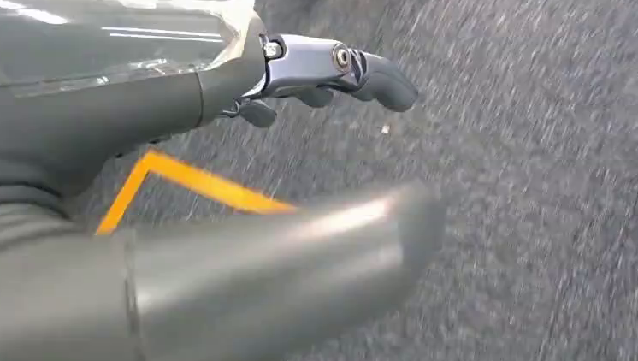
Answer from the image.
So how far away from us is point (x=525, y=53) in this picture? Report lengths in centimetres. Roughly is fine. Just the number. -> 57
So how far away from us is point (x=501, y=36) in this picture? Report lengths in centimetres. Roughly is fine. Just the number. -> 59
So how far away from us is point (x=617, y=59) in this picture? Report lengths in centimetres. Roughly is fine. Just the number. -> 54
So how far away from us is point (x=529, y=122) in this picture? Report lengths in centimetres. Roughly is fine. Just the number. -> 54
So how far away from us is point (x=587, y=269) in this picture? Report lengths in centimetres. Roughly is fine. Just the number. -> 46
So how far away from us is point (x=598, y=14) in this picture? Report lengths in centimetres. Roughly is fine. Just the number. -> 57
